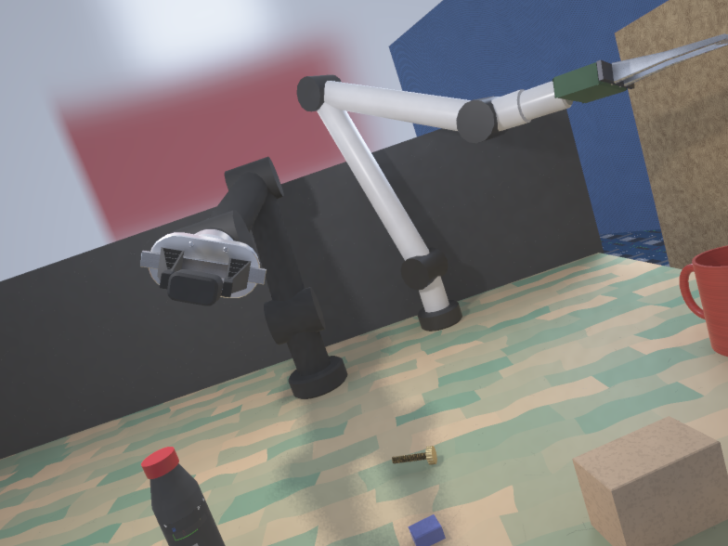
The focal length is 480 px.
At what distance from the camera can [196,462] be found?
72.3 centimetres

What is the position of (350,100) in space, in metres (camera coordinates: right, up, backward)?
(-0.026, 0.327, -0.901)

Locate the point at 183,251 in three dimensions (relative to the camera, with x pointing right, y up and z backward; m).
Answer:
(-0.181, 0.022, -0.475)

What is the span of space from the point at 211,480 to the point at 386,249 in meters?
0.59

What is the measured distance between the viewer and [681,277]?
592 mm

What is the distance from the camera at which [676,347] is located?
585 millimetres

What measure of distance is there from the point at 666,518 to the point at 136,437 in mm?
892

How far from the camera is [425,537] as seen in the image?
406 millimetres

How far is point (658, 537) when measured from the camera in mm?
332

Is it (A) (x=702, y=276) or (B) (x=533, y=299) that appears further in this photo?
(B) (x=533, y=299)

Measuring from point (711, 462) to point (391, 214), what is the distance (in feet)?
2.22

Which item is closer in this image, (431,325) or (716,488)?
(716,488)

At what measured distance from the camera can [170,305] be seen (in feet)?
3.45

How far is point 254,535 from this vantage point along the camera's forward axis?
1.654 feet

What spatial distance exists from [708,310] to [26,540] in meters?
0.93

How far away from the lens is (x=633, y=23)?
3.176ft
